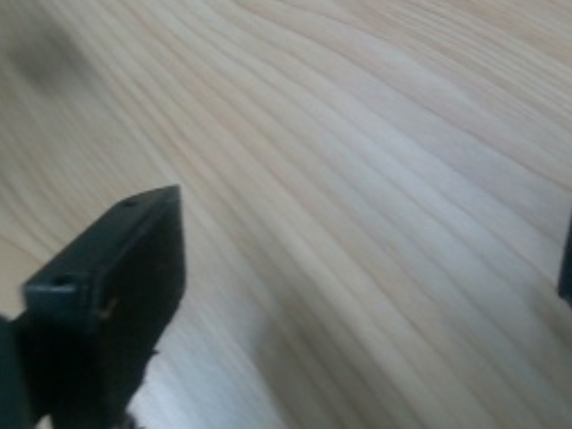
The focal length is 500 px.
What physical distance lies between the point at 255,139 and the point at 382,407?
80 mm

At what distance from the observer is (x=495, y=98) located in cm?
13.1

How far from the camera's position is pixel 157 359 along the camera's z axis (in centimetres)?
12.3

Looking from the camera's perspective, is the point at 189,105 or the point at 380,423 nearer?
the point at 380,423

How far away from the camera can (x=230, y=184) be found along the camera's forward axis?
0.140 meters

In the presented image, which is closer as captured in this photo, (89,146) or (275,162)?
(275,162)

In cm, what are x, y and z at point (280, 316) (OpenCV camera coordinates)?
(-0.1, 2.4, 12.0)

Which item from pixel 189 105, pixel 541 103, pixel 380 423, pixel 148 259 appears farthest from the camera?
pixel 189 105

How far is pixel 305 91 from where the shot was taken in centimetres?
14.9

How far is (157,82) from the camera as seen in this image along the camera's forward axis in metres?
0.166

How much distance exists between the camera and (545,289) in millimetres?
106

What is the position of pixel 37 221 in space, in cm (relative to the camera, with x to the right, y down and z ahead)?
(-7.3, 0.2, 15.1)

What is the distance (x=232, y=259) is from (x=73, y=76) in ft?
0.323

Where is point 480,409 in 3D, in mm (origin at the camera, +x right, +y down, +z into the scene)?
(40, 40, 100)

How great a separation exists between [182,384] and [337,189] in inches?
2.39

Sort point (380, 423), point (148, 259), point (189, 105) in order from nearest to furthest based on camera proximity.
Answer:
point (148, 259), point (380, 423), point (189, 105)

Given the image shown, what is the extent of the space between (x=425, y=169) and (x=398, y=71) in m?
0.035

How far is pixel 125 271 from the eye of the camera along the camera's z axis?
0.074 m

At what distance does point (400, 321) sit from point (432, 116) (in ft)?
0.189

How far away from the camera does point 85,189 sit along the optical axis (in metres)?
0.152

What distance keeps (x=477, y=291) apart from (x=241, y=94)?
0.299 feet

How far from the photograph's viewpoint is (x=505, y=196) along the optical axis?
4.64 inches

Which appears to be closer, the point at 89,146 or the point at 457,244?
the point at 457,244
